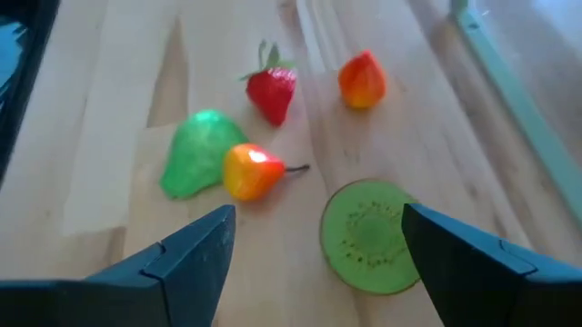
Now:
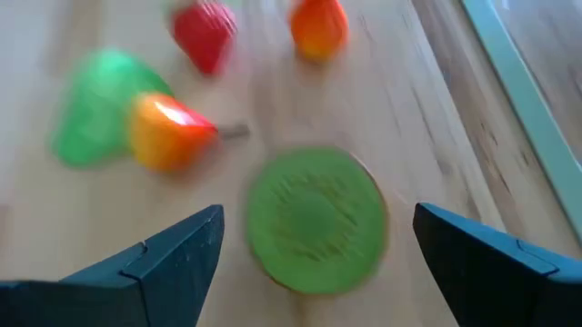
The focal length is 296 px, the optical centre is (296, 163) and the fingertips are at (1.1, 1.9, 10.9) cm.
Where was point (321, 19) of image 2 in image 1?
[365, 80]
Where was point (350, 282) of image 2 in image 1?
[403, 281]
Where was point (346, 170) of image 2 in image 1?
[397, 197]
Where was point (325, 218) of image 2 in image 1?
[381, 234]
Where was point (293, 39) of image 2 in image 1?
[343, 95]
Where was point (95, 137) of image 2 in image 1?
[194, 175]
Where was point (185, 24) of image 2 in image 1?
[261, 88]
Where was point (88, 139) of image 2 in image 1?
[189, 176]
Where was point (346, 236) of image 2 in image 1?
[397, 247]
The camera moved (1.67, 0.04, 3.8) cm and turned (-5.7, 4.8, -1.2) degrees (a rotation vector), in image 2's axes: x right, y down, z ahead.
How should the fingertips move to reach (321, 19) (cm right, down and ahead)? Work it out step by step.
Same point in image 1: (365, 80)
Lens distortion: small
With the camera's turn undone = (365, 80) rotated by (5.7, -4.8, 1.2) degrees = (343, 50)
Shift in y = 50 - 19 = 31 px
Pixels from centre = 50 - 163 = -113 px
Depth = (focal length · move down - pixels from centre · move ahead) / shift = (296 · 0.04 - (-113) · 3.8) / 31 = (11.84 - (-429.4)) / 31 = 441.24 / 31 = 14.2 cm
Right of the camera = (x - centre x) · depth / focal length = (321 - 296) · 14.2 / 296 = 1.2 cm
Down from the camera = (y - centre y) · depth / focal length = (19 - 163) · 14.2 / 296 = -6.9 cm
Offset = (right, down, depth) - fingertips = (1.2, -6.9, 14.2) - (1.1, 1.9, 10.9) = (0.1, -8.8, 3.3) cm
Between the fingers? no
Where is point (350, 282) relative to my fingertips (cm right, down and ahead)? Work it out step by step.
Same point in image 1: (403, 281)
Lens distortion: small
With the camera's turn undone = (403, 281) rotated by (5.7, -4.8, 1.2) degrees = (371, 247)
Shift in y = 247 - 282 = -35 px
Pixels from centre = 247 - 163 = 84 px
Depth = (focal length · move down - pixels from centre · move ahead) / shift = (296 · 0.04 - 84 · 3.8) / (-35) = (11.84 - 319.2) / (-35) = -307.36 / (-35) = 8.8 cm
Right of the camera = (x - centre x) · depth / focal length = (350 - 296) · 8.8 / 296 = 1.6 cm
Down from the camera = (y - centre y) · depth / focal length = (282 - 163) · 8.8 / 296 = 3.5 cm
Offset = (right, down, depth) - fingertips = (1.6, 3.5, 8.8) - (1.1, 1.9, 10.9) = (0.5, 1.6, -2.1) cm
Between the fingers? maybe
